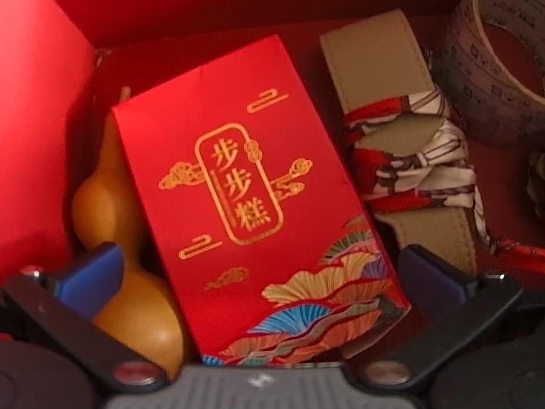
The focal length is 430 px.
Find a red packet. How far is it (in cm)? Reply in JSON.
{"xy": [274, 260], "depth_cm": 16.1}
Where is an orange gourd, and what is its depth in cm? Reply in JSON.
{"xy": [143, 315], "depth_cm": 15.0}
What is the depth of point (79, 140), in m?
0.206
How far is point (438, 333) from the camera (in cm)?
6.9
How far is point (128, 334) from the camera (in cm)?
14.5
